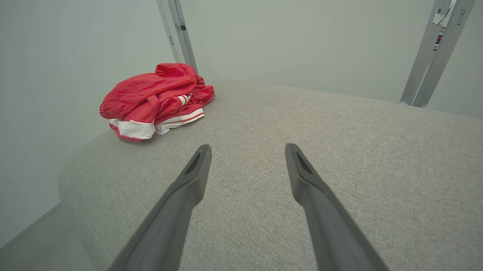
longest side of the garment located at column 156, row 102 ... 22 centimeters
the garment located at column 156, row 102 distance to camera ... 33 centimeters
